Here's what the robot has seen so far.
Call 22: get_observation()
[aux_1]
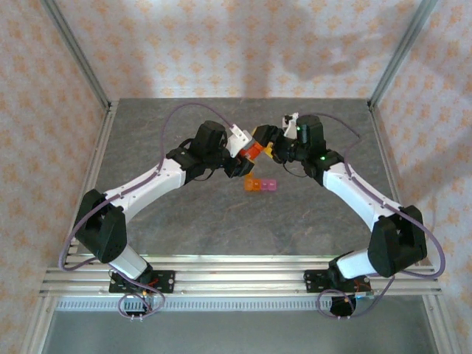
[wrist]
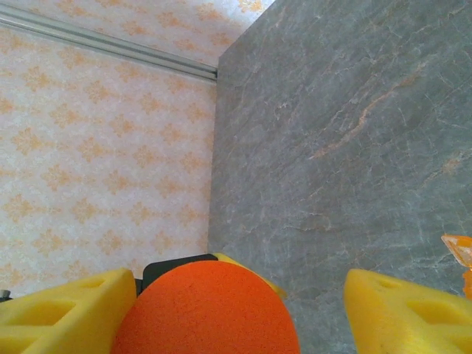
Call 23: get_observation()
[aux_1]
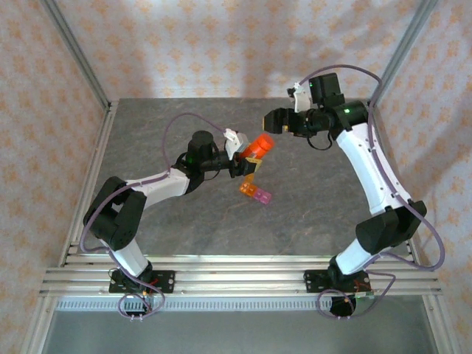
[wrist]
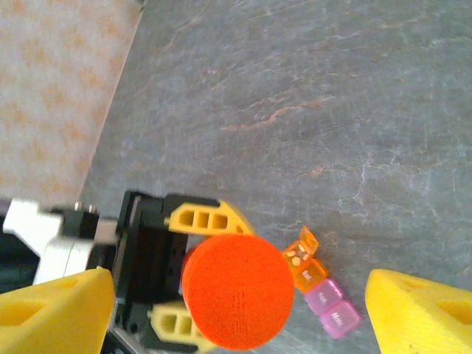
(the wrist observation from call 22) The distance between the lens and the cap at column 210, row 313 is 8.2 centimetres.
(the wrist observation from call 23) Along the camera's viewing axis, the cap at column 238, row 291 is 13.0 centimetres out.
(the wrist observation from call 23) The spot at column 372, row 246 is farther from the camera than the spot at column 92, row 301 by 26.2 centimetres.
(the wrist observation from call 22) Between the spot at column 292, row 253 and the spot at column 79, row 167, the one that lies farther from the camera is the spot at column 79, row 167.
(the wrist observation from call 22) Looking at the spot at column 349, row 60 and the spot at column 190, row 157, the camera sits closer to the spot at column 349, row 60.
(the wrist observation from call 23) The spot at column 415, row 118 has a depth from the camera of 34.2 centimetres.
